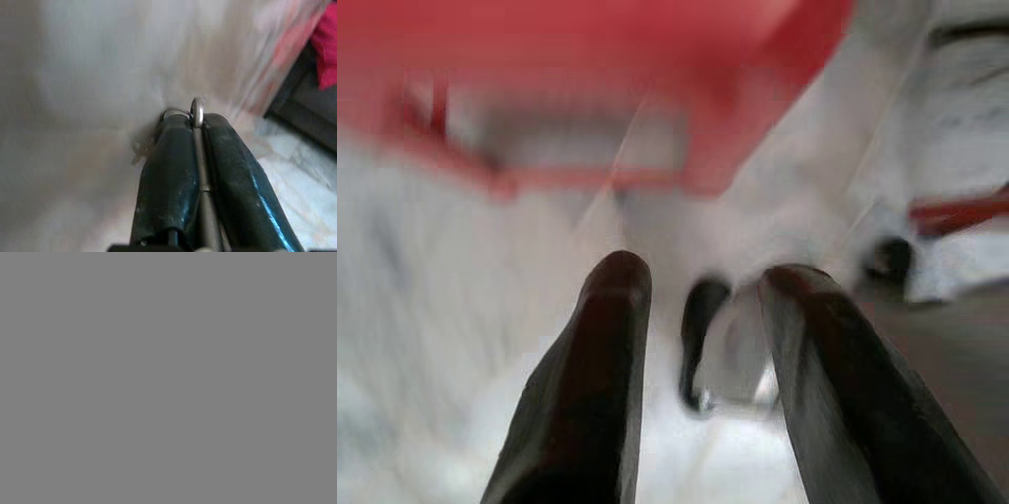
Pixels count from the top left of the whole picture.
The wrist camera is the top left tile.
Say how much deeper pixel (306, 227) sits than pixel (211, 123). Give it in millimeters. Roughly is fine. Format: JSON
Answer: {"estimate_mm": 792}
How far away from the viewer does pixel (178, 136) sit in millimeters? Roughly is fine. Format: JSON
Answer: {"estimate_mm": 66}
camera to pixel (129, 132) distance pls
Give it in millimeters. Roughly is fine. Format: JSON
Answer: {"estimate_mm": 85}
Need depth of pixel (170, 51) from the camera. Give it in millimeters. Roughly is fine. Format: JSON
Answer: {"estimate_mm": 89}
Quick one: depth of pixel (180, 53) in millimeters? Roughly is fine. Format: JSON
Answer: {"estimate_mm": 94}
How far apart, point to point, are pixel (170, 51) and pixel (178, 136) in millimeters? Roughly is fine. Format: JSON
Answer: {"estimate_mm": 41}
